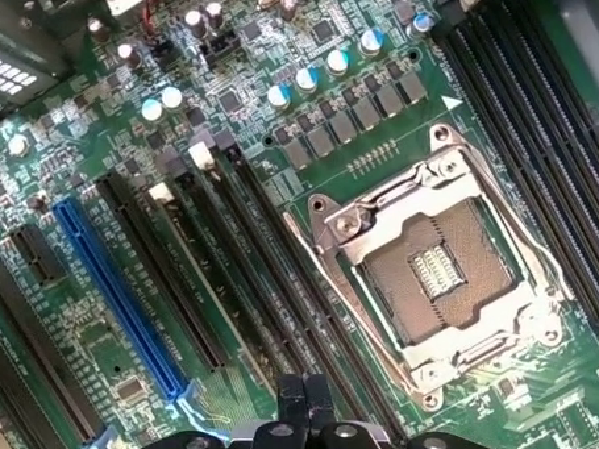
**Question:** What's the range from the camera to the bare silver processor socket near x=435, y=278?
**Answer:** 21.3 centimeters

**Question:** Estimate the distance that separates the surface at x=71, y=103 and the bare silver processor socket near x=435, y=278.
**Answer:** 16.3 centimeters

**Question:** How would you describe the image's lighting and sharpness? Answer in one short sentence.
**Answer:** The scene is brightly lit, but fine details look somewhat soft.

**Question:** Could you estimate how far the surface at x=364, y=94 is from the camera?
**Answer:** 20.9 centimeters

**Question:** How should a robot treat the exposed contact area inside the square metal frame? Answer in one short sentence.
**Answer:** Avoid touching it, because its fine contacts are easily bent or contaminated.

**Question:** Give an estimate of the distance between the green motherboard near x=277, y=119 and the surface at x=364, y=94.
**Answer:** 3.6 centimeters

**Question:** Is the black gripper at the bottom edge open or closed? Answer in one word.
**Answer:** Closed

